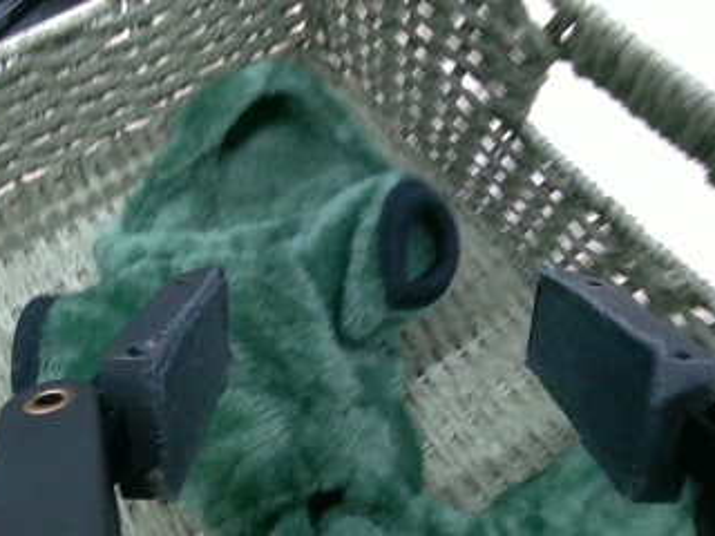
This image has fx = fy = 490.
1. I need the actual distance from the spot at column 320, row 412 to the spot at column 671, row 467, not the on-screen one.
0.103 m
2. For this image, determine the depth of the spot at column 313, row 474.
0.152 m
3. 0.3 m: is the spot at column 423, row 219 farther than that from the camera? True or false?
false
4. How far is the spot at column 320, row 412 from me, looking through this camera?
0.156 m
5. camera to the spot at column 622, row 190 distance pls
0.238 m
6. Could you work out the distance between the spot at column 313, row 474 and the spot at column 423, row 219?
0.092 m
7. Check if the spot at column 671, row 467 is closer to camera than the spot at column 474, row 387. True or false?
true
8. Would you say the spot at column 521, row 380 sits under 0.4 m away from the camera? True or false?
true
